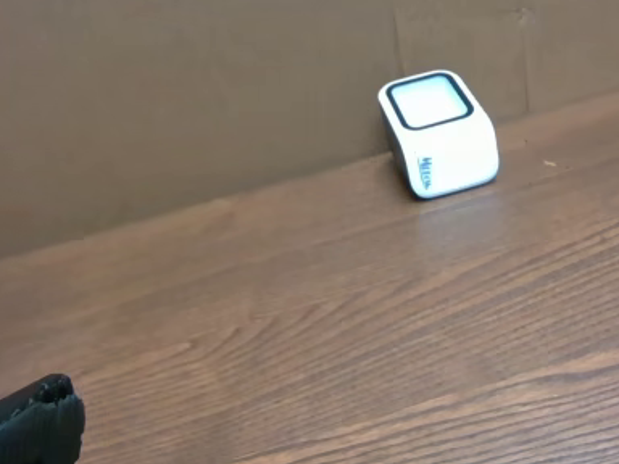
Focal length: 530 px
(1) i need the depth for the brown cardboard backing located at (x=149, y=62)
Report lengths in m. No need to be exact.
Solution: 0.58 m
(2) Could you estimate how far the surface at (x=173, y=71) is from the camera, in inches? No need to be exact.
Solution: 23 in
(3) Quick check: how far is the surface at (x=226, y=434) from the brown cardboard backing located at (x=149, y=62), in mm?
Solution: 418 mm
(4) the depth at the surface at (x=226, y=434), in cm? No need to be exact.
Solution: 32 cm
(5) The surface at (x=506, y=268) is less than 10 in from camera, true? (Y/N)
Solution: N
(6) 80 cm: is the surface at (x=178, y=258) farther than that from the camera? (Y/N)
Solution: N
